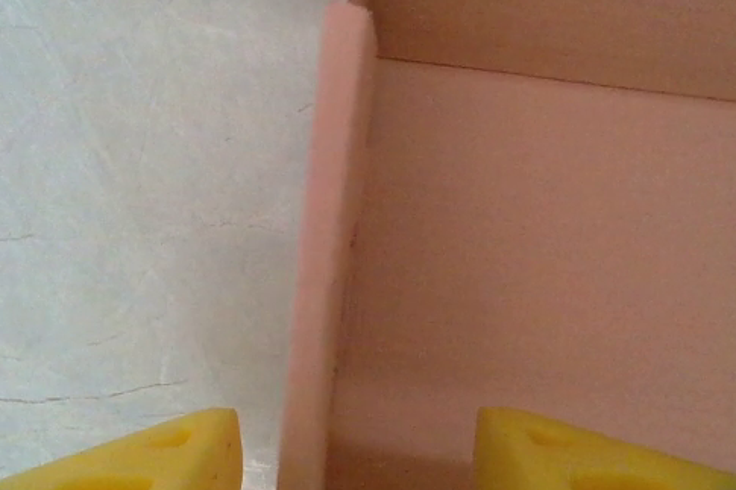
Q: Is the box at pixel <575, 211> less than 10 cm away from the gripper tips or not? True or false?
A: True
